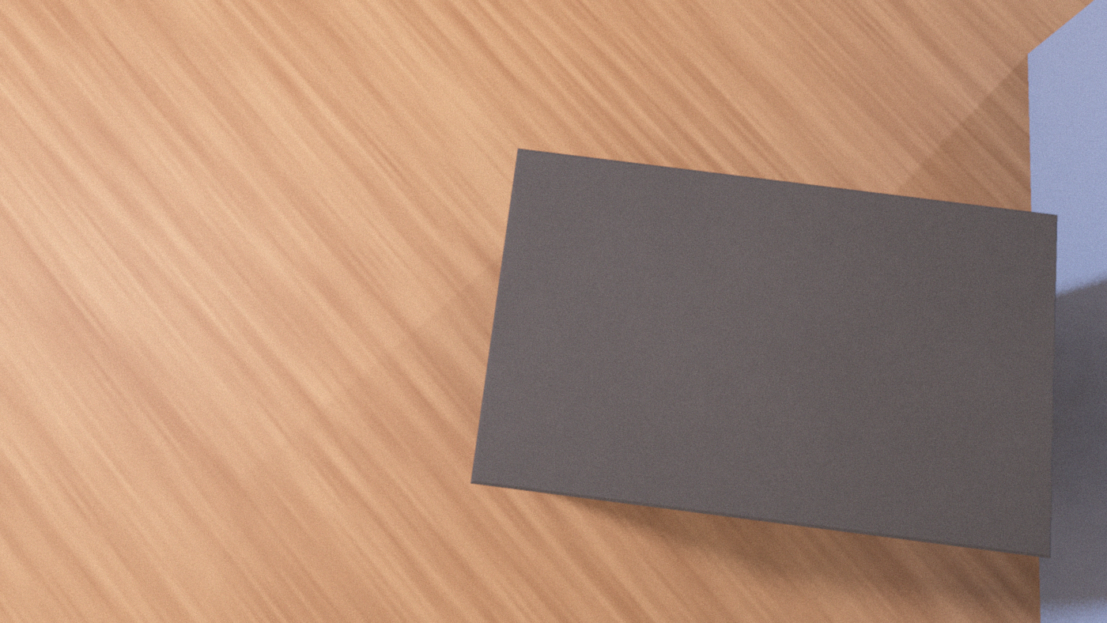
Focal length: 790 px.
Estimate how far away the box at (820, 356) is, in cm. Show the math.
Real span ≈ 13.6 cm
Endpoints: (494, 314), (1053, 386)
Span in the image = √((1053 - 494)² + (386 - 314)²) = 564 px
Depth = focal length · real span / span in the image = 790 · 13.6 / 564 = 19.0 cm
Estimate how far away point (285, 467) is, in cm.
26.7
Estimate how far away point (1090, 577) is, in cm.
23.8
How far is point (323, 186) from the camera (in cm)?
28.3
